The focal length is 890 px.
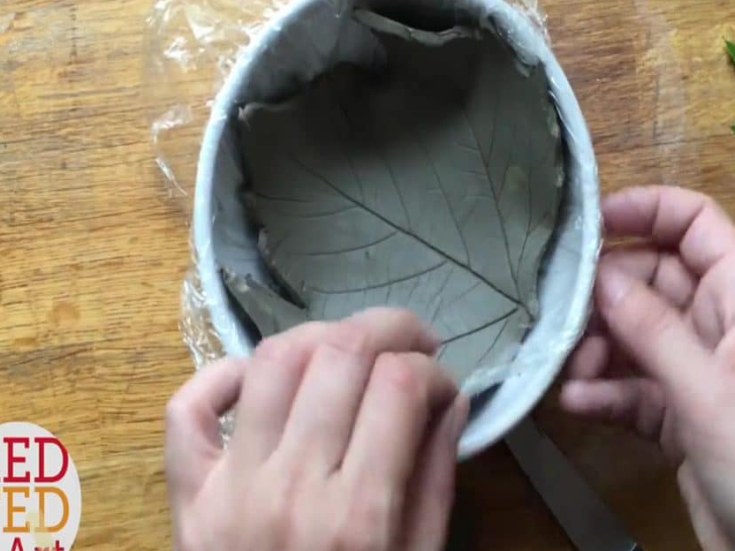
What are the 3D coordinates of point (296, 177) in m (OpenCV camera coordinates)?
(-0.04, -0.05, 0.46)

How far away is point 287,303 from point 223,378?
3.7 inches

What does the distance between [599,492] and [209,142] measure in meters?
0.29

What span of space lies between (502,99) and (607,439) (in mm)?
202

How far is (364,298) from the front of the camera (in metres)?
0.46

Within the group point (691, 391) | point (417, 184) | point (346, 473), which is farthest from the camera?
point (417, 184)

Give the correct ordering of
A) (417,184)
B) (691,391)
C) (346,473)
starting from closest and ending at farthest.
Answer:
(346,473), (691,391), (417,184)

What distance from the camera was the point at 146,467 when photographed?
20.2 inches

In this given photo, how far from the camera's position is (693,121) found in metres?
0.52

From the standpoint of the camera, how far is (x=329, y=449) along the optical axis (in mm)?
309

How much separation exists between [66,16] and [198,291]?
7.3 inches

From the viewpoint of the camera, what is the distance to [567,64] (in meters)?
0.52

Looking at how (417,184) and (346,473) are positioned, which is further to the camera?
(417,184)

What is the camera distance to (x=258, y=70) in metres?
0.43

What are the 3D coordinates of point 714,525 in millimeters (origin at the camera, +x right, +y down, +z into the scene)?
(179, 129, 456)

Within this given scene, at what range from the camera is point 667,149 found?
0.51 m

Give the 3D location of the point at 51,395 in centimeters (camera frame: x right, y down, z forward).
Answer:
(-18, 7, 52)

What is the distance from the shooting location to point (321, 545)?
0.30m

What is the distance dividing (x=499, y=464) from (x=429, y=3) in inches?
9.9

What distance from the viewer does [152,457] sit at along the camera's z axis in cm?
51

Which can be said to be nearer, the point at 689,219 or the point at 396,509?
the point at 396,509

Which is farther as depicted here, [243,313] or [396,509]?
[243,313]

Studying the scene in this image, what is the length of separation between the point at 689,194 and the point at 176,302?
285 mm
